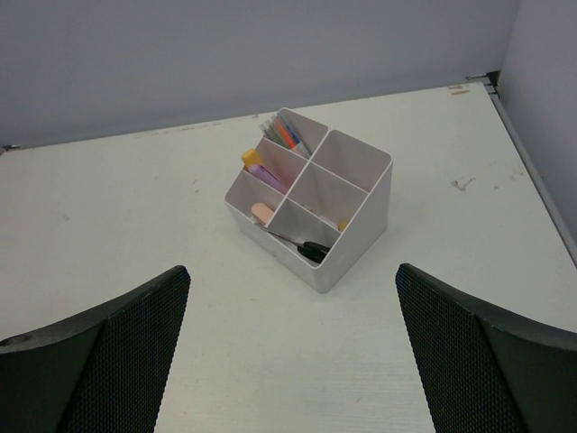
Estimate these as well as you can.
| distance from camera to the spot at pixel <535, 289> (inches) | 16 |
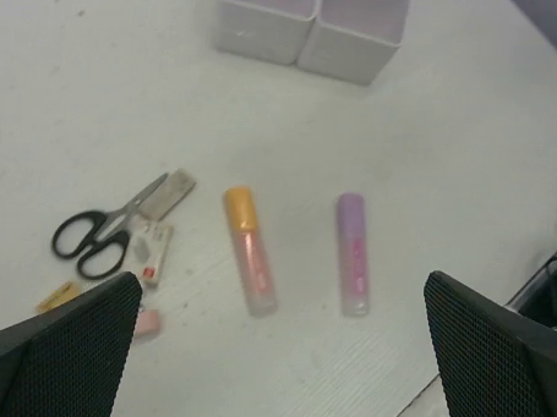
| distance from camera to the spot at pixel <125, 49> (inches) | 19 |
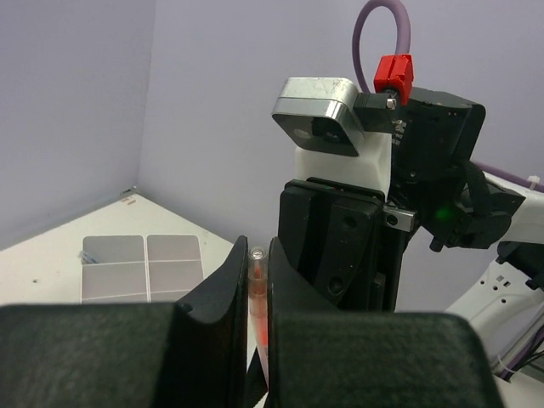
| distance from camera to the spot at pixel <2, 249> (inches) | 25 |
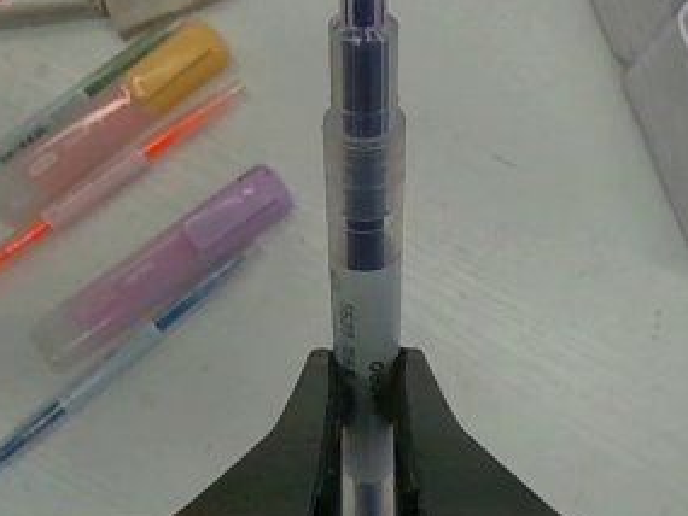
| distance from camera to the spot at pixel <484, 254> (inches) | 16 |
